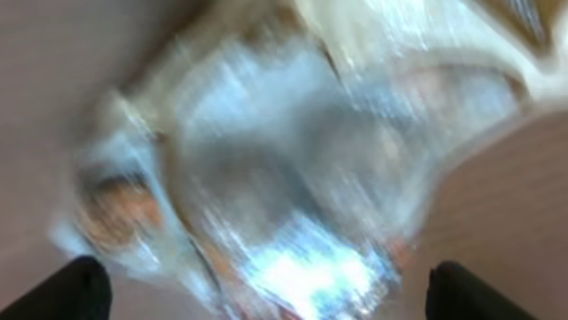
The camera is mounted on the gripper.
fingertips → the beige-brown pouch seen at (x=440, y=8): 0.12m
